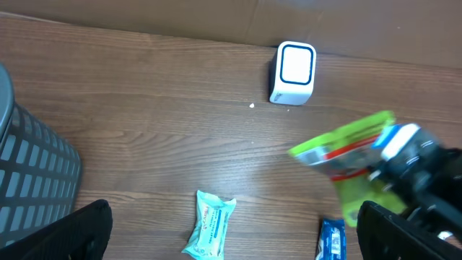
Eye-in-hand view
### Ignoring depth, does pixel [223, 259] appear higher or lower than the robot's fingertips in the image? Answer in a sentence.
In the image, pixel [223, 259] appears lower than the robot's fingertips.

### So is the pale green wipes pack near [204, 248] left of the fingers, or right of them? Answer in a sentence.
Relative to the end effector, the pale green wipes pack near [204, 248] falls on the left.

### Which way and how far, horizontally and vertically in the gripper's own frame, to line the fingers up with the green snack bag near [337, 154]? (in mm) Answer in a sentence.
Move the gripper 148 mm to the right and 102 mm down.

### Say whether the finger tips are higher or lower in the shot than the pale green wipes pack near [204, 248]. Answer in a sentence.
In the shot, the finger tips appear higher than the pale green wipes pack near [204, 248].

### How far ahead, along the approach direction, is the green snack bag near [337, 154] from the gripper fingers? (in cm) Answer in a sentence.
The remaining forward travel before the fingers are even with the green snack bag near [337, 154] is 21.0 cm.

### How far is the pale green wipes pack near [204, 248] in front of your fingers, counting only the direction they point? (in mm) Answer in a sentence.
Counting only the direction the gripper points, the pale green wipes pack near [204, 248] is ahead of the jaw tips by 212 mm.

